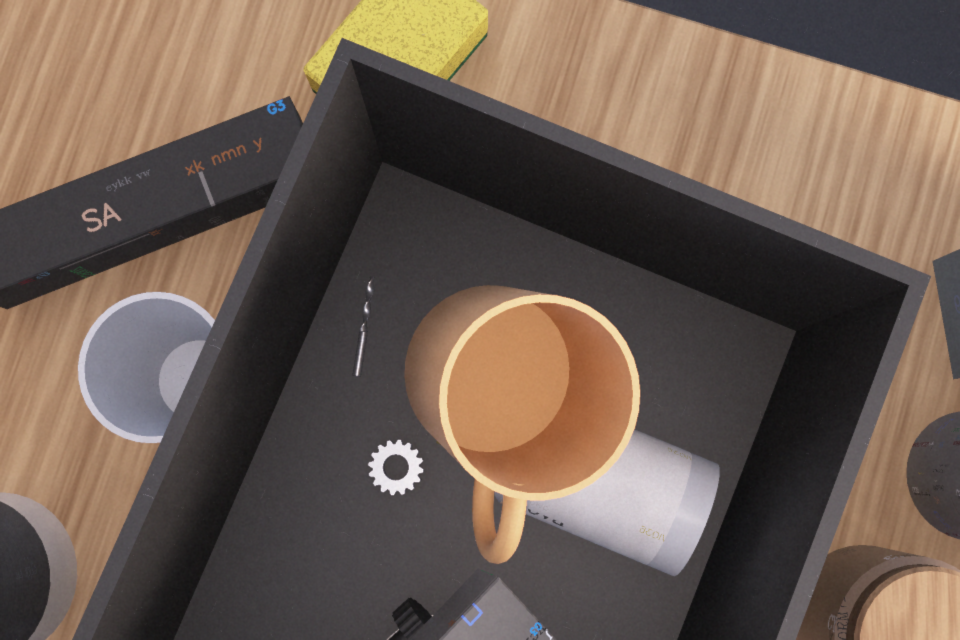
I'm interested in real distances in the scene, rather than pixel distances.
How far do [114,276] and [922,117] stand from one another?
1.508 feet

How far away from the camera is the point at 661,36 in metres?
0.658

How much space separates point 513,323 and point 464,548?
13.9 cm

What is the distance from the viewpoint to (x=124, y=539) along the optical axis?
0.456 metres

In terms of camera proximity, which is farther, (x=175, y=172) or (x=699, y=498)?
(x=175, y=172)

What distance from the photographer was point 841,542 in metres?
0.625

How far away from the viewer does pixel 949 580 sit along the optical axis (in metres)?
0.525

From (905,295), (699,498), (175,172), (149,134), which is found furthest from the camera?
(149,134)

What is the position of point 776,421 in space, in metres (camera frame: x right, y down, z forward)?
(0.152, 0.052, 0.596)

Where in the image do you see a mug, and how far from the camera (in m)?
[521,398], 0.560 m

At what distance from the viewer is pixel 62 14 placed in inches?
25.93

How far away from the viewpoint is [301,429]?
628 mm

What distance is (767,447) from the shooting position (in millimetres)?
592

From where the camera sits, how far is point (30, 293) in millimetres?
626

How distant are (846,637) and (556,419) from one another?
16.6 cm

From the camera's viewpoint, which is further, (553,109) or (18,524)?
(553,109)

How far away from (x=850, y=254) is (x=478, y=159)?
0.180 m

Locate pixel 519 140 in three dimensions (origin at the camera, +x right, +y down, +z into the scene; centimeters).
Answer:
(1.7, -7.7, 49.6)
